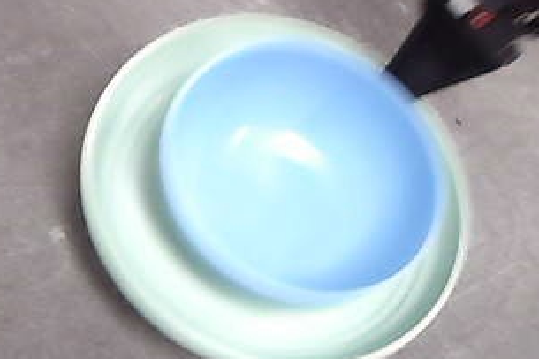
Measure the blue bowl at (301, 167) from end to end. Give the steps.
Physical size ≈ 14.7 cm
Edge pixels: (241, 50), (360, 289)
Apparent size = √((360 - 241)² + (289 - 50)²) = 267 px
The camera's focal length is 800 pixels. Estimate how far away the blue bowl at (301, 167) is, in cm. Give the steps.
Depth = focal length · physical size / apparent size = 800 · 14.7 / 267 = 44.0 cm
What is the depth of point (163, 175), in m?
0.419
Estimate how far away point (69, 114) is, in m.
0.495
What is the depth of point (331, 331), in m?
0.421
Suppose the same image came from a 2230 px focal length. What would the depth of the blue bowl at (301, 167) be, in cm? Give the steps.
Depth = focal length · physical size / apparent size = 2230 · 14.7 / 267 = 122.8 cm
